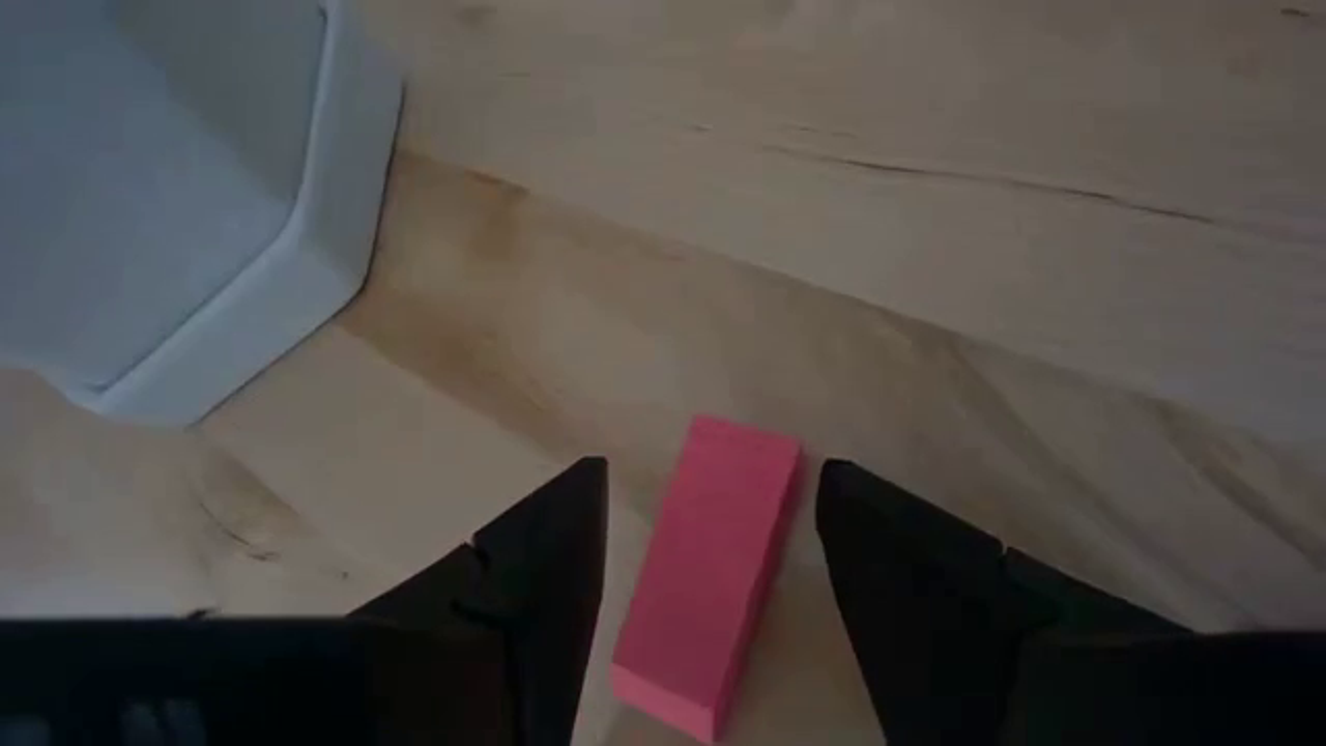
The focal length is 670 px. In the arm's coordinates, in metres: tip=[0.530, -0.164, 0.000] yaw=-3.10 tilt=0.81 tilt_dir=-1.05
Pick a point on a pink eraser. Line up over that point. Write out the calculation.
Pink eraser: at (711, 564)
Going straight down, the gripper lands at: (729, 495)
Offset right in the picture ≈ -0.002 m
Offset up in the picture ≈ -0.011 m
Picture right, in the arm's axes = (cos(yaw), sin(yaw)) = (cos(-3.10), sin(-3.10)) = (-0.999, -0.042)
Picture up, in the arm's axes = (-sin(yaw), cos(yaw)) = (0.042, -0.999)
Move = offset right × picture right + offset up × picture up = -0.002 × (-0.999, -0.042) + (-0.011) × (0.042, -0.999) = (0.002, 0.011) m
New position = tip + move = (0.530, -0.164) + (0.002, 0.011) = (0.532, -0.153) m
Length of the move = √(0.002² + 0.011²) = 0.011 m
Already lined up (within 0.02 m)? 0.011 < 0.02, so yes
